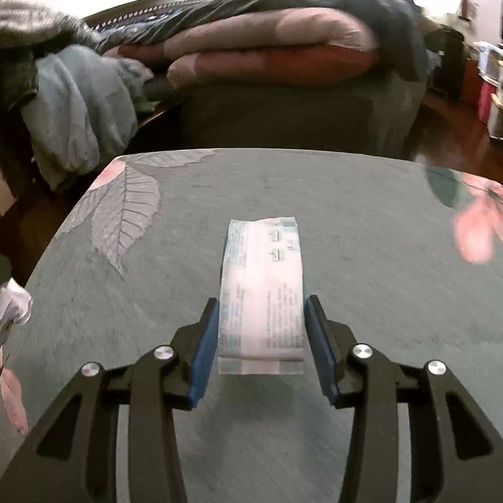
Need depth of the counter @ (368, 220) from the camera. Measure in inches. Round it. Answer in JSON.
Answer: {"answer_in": 8}
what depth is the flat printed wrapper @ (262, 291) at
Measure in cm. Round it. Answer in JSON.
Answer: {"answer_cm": 12}
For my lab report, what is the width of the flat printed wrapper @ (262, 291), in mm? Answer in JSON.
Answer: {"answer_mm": 40}
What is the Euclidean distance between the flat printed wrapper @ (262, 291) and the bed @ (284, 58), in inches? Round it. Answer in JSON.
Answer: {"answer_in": 18}
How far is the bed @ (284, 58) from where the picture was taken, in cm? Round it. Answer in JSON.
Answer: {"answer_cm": 40}
